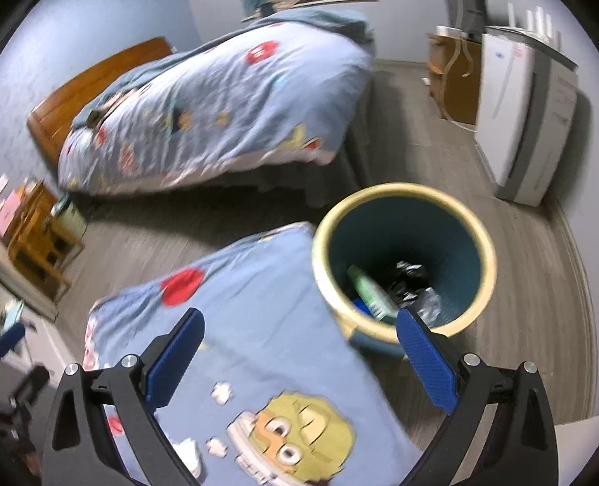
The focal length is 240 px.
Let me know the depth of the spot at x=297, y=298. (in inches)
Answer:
12.2
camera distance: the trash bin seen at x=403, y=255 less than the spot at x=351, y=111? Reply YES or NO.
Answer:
NO
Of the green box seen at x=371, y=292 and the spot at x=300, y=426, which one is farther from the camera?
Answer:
green box seen at x=371, y=292
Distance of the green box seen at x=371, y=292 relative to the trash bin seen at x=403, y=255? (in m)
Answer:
0.120
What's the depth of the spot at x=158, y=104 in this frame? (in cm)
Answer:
52.2
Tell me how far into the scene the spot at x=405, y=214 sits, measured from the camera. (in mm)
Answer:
383
